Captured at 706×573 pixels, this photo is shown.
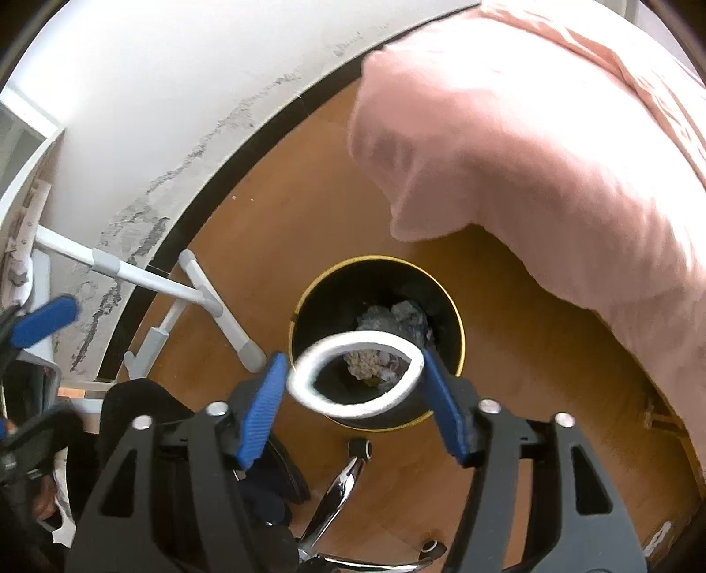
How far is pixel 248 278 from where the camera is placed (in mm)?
717

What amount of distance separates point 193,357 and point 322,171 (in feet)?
2.268

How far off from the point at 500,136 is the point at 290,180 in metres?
0.704

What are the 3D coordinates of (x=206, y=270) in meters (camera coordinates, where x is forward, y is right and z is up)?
(0.772, -0.474, 0.059)

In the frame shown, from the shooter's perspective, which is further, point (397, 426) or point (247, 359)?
point (247, 359)

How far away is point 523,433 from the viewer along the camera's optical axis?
62 millimetres

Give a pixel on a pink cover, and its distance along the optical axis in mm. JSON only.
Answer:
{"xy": [551, 154], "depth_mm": 164}

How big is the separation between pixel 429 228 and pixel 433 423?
0.407 meters

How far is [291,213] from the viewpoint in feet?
2.417

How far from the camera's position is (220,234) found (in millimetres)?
794

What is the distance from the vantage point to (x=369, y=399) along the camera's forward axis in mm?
487

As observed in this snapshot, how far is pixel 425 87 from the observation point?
8.65 inches

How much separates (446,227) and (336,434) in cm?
49.5

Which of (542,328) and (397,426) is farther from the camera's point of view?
(542,328)

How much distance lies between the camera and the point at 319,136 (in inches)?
31.52

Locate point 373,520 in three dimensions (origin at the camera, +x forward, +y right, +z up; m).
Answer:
(0.476, 0.046, -0.561)

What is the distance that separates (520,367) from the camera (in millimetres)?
488

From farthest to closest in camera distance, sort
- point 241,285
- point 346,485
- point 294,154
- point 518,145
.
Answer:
point 294,154 → point 241,285 → point 346,485 → point 518,145
